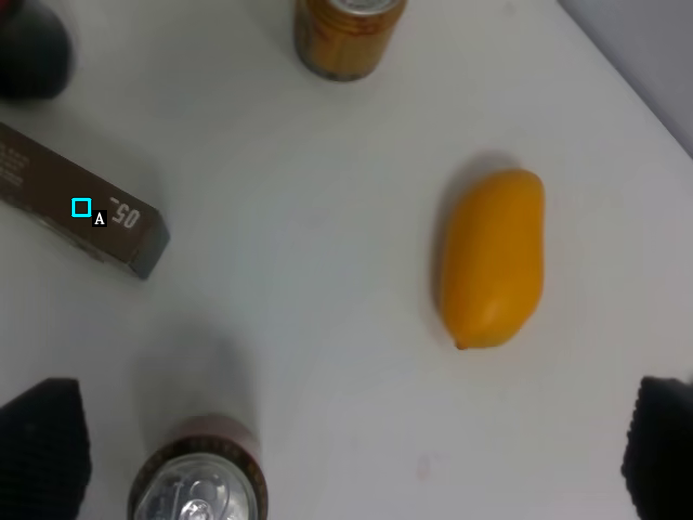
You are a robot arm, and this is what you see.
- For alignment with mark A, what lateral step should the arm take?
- Left by 13.7 centimeters
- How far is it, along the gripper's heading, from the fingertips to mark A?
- Approximately 24.0 centimeters
